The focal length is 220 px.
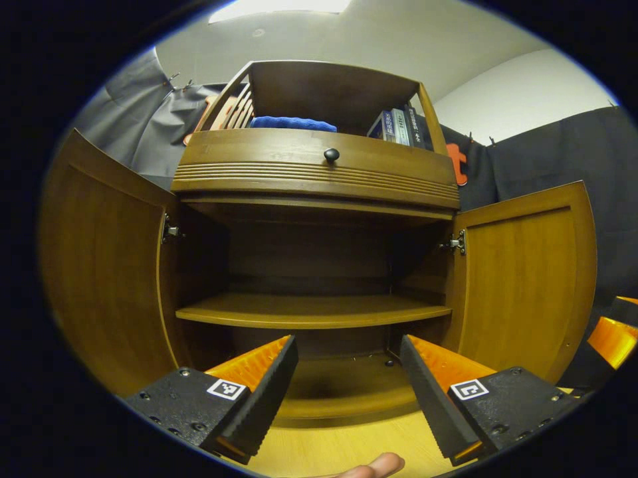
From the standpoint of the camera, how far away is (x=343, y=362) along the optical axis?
607mm

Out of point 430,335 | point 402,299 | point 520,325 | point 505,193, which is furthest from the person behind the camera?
point 505,193

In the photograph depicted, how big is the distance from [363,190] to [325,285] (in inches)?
15.58

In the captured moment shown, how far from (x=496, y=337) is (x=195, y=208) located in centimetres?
57.5

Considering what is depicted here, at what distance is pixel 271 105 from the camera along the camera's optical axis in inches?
25.01

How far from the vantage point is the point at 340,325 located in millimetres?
302

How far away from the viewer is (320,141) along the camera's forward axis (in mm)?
327

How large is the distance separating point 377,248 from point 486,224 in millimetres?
396

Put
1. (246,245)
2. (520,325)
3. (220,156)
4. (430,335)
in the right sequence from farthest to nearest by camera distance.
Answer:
(246,245) > (430,335) > (220,156) > (520,325)

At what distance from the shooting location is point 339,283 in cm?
62.8

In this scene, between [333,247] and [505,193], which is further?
[505,193]

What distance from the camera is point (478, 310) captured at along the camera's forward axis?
0.842 ft

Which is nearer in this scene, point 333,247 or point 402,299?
point 402,299

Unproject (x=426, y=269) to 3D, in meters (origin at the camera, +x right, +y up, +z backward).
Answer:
(0.245, -0.081, -0.438)

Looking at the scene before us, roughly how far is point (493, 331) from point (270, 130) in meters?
0.53

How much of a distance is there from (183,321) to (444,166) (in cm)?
59.5

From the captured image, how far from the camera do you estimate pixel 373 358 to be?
617 millimetres

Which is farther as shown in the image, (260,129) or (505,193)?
(505,193)

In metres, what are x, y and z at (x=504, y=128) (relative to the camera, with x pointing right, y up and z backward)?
(1.352, 0.991, -0.915)

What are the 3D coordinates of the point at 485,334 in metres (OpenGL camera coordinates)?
(0.260, -0.177, -0.229)

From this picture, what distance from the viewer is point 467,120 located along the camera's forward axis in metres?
1.30

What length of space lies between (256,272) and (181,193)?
0.37 metres

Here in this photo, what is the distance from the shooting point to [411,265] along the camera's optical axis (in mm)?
512
